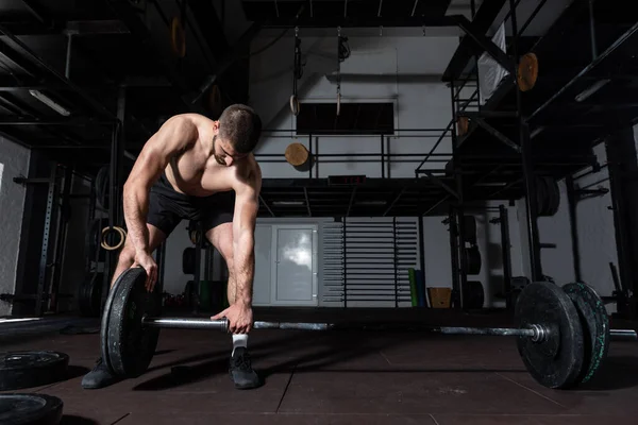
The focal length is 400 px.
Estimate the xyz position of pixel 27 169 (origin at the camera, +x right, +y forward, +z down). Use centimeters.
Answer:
(-293, 402, -43)

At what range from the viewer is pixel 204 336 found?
245 centimetres

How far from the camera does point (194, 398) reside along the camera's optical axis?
3.55ft

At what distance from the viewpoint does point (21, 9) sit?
2.45 meters

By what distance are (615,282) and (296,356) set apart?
140 inches

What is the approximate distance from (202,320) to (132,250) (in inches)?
17.9

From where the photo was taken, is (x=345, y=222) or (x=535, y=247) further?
(x=345, y=222)

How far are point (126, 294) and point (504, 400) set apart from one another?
108cm

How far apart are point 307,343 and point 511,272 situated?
4522 millimetres

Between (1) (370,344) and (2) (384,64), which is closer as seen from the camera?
(1) (370,344)

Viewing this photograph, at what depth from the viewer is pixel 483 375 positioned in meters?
1.38

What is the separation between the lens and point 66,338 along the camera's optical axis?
2.30 meters

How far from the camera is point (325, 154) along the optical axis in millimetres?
5695

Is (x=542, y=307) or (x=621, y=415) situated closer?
(x=621, y=415)

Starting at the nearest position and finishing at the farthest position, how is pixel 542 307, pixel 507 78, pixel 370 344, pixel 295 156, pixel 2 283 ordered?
pixel 542 307
pixel 370 344
pixel 507 78
pixel 2 283
pixel 295 156

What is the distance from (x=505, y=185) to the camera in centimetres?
499

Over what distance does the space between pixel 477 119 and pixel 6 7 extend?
3.30 meters

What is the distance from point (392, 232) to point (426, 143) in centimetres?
137

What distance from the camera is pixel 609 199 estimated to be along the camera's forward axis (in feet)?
13.7

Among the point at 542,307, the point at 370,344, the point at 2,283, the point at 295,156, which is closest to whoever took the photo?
the point at 542,307

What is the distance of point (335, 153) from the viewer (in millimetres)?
5762

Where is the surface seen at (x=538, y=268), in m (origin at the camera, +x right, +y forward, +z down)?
(1.23, 2.25, 0.31)

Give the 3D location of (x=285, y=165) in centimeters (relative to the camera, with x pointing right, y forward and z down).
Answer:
(-48, 570, -67)
